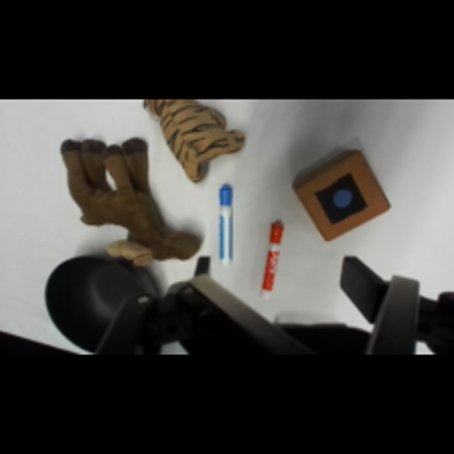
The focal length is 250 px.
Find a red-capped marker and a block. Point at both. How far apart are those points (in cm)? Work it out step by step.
Red-capped marker: at (278, 228), depth ≈ 35.4 cm
Block: at (343, 195), depth ≈ 30.7 cm
Gap in the image plane ≈ 8.2 cm
Depth gap = 35.4 - 30.7 = 4.7 cm
Distance = √(gap in the image plane² + depth gap²) = √(8.2² + 4.7²) = 9.5 cm
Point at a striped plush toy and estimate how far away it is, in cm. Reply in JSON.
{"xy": [195, 132], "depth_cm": 27.7}
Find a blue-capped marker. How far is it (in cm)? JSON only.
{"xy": [225, 236], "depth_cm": 36.6}
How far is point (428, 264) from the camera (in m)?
0.35
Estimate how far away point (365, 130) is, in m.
0.32
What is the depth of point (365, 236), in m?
0.35
